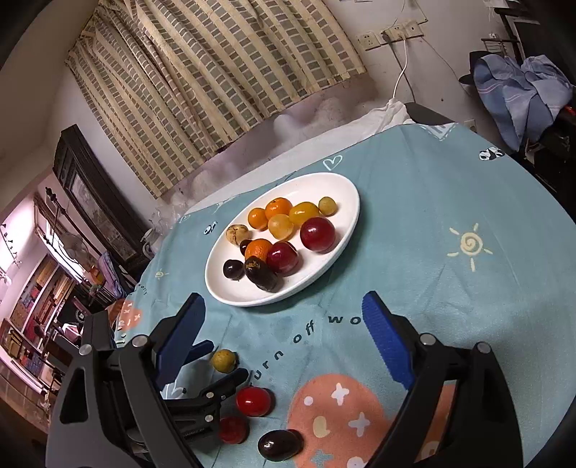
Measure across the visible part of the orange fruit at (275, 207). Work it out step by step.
Real size: about 4.4 cm
Edges: (265, 210), (291, 204)
Size in pixels = sqrt((291 - 265)^2 + (210 - 204)^2) = 27 px
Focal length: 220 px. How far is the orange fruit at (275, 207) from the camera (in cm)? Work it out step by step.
Distance from the camera = focal length * real size / size in pixels = 220 * 4.4 / 27 = 35.9 cm
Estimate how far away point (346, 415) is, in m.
0.12
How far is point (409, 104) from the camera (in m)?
0.46
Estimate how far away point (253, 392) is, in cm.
15.8
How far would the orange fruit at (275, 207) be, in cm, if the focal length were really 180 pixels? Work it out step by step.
Distance from the camera = focal length * real size / size in pixels = 180 * 4.4 / 27 = 29.3 cm
